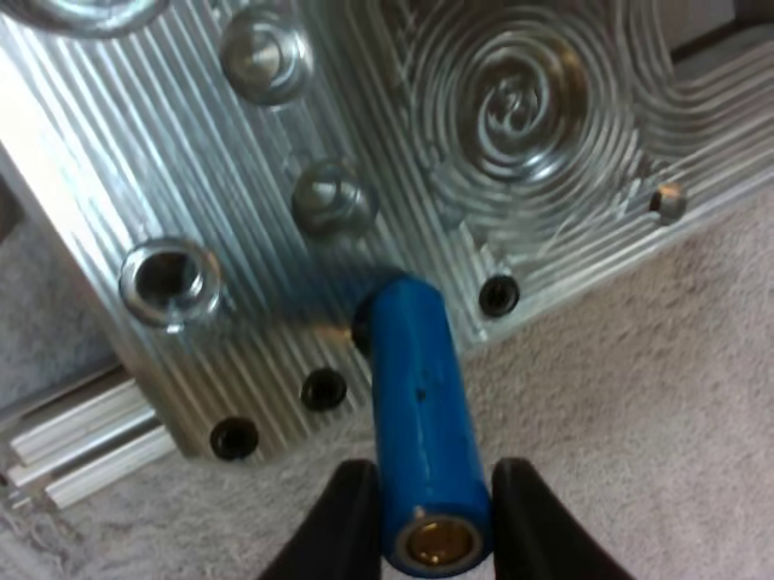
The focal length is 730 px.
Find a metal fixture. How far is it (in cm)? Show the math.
Position in the image: (496, 172)
Opposite edges: (50, 232), (686, 232)
Size in the image = 686 - 50 = 636 px
Physical size: about 14.5 cm
Depth = focal length * physical size / size in the image = 730 * 14.5 / 636 = 16.6 cm
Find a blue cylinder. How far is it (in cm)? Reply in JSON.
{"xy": [437, 528], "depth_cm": 9.8}
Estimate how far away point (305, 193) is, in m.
0.15
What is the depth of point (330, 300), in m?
0.16
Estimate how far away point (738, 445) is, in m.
0.29
